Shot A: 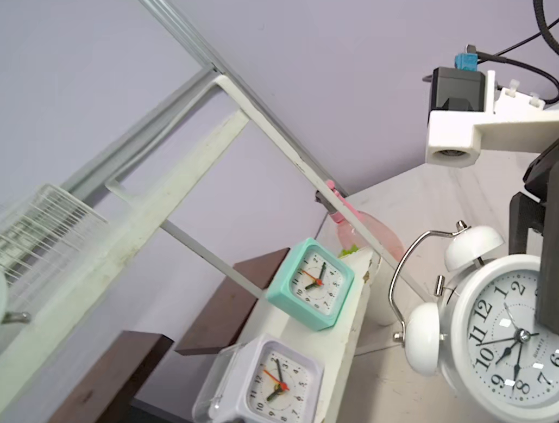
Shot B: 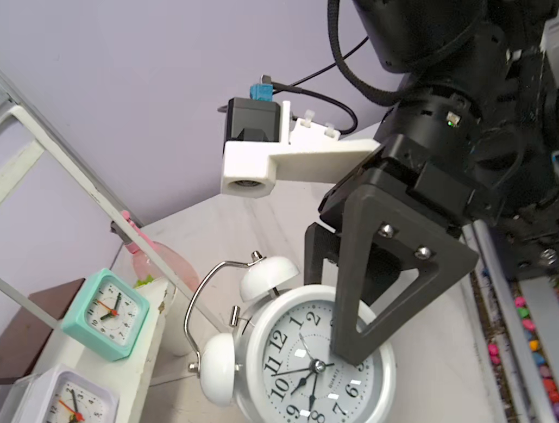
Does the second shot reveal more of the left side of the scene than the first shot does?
no
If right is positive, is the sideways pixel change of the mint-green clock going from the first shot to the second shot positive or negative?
negative
